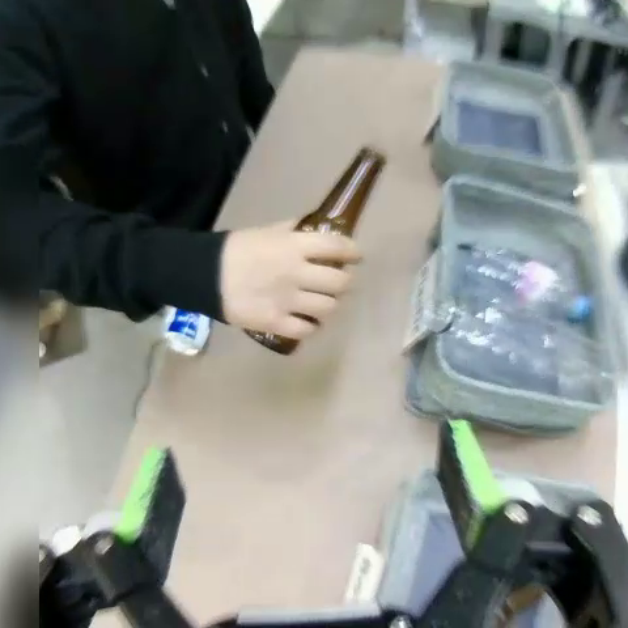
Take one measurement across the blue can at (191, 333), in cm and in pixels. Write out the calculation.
True span ≈ 5.6 cm
Edges: (164, 327), (209, 338)
Apparent span = √((209 - 164)² + (338 - 327)²) = 46 px
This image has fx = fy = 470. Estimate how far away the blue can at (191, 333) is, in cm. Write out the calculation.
Distance from the camera = focal length × true span / apparent span = 470 × 5.6 / 46 = 57.2 cm
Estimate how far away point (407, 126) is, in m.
0.770
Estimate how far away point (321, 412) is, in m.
0.542
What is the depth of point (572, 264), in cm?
57.2
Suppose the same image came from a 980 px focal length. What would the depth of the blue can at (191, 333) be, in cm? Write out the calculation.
Distance from the camera = focal length × true span / apparent span = 980 × 5.6 / 46 = 119.3 cm
